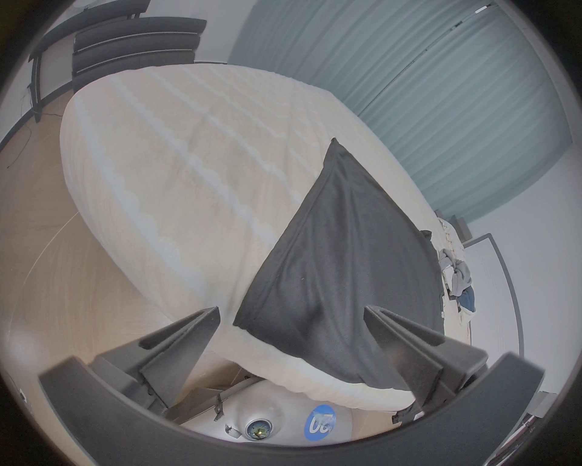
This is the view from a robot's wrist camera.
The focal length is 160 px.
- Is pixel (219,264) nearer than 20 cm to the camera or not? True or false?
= true
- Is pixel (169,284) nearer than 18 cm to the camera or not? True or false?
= true
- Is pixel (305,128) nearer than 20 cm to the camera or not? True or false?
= false
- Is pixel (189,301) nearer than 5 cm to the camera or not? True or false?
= false
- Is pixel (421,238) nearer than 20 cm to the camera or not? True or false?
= false
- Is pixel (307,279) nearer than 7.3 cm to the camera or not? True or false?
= false
